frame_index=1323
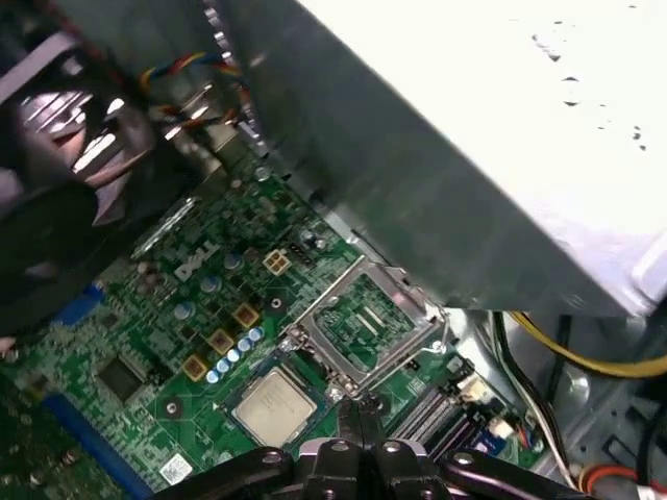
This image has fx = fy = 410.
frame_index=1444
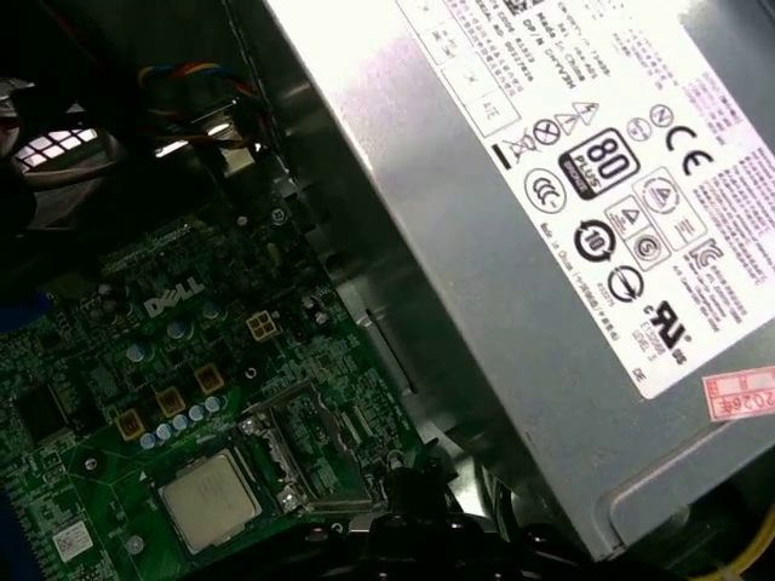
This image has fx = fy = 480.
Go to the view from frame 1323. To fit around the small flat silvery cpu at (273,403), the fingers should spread 3.4 cm.
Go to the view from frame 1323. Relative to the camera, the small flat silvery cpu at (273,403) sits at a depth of 20.7 cm.
